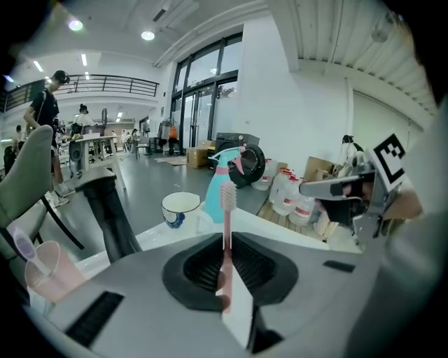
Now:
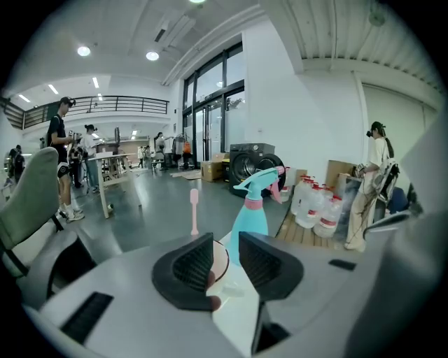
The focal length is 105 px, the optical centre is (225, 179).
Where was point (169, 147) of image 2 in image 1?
[154, 132]
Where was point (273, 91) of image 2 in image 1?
[265, 85]
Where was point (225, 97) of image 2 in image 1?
[217, 85]
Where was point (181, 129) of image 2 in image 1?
[169, 113]
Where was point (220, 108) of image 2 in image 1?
[211, 95]
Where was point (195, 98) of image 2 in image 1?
[186, 83]
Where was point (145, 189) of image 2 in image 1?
[129, 174]
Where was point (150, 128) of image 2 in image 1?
[136, 110]
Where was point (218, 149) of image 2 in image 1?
[205, 136]
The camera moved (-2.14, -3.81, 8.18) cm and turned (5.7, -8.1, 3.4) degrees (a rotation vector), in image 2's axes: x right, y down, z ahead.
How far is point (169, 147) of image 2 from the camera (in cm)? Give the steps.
Same point in image 1: (154, 132)
Lens distortion: too large to triangulate
Estimated depth ≈ 483.0 cm
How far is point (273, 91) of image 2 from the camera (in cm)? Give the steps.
Same point in image 1: (265, 85)
Lens distortion: too large to triangulate
Estimated depth ≈ 166.3 cm
